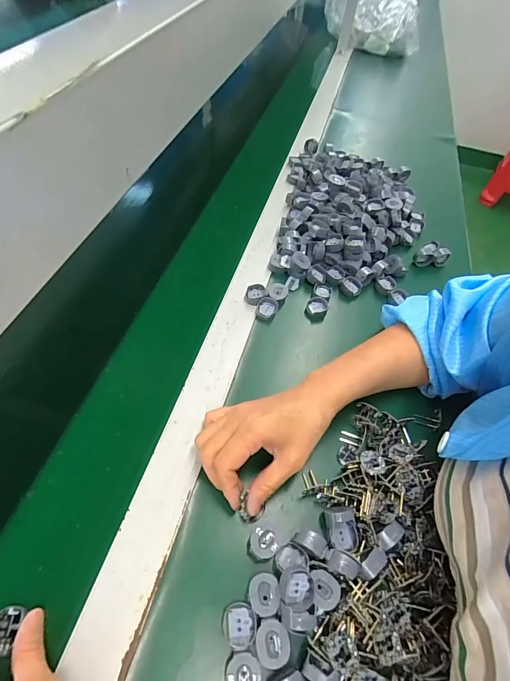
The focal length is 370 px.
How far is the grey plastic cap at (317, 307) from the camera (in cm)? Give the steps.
Edges: (316, 296), (316, 321)
Actual size ≈ 3.4 cm
Size in the image = 321 − 296 = 25 px
Distance = focal length × actual size / size in the image = 370 × 3.4 / 25 = 50.3 cm
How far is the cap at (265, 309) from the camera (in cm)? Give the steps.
Edges: (266, 295), (266, 320)
Actual size ≈ 3.3 cm
Size in the image = 320 − 295 = 25 px
Distance = focal length × actual size / size in the image = 370 × 3.3 / 25 = 48.8 cm
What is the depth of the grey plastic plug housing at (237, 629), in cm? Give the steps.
Edges: (238, 602), (238, 651)
Actual size ≈ 3.8 cm
Size in the image = 651 − 602 = 49 px
Distance = focal length × actual size / size in the image = 370 × 3.8 / 49 = 28.7 cm
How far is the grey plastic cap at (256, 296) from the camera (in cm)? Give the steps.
Edges: (255, 283), (255, 306)
Actual size ≈ 3.0 cm
Size in the image = 306 − 283 = 23 px
Distance = focal length × actual size / size in the image = 370 × 3.0 / 23 = 48.3 cm
